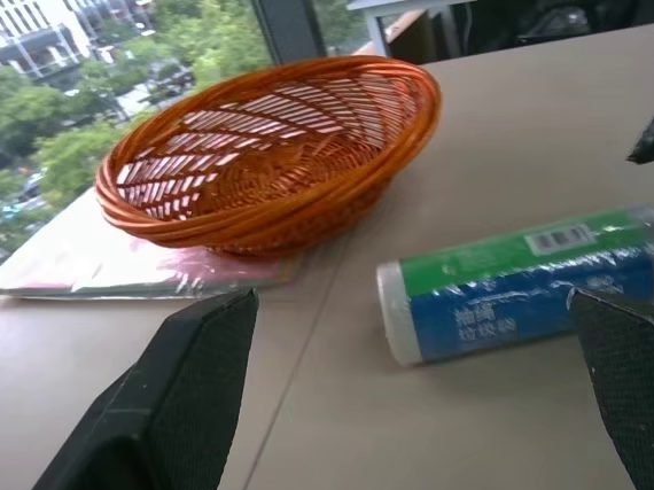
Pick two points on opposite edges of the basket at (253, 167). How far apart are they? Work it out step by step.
True span ≈ 23.7 cm
Edges: (102, 205), (436, 122)
Span in pixels = √((436 - 102)² + (205 - 122)²) = 344 px
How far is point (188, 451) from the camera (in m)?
0.07
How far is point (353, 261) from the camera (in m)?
0.32
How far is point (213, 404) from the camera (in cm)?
7.5
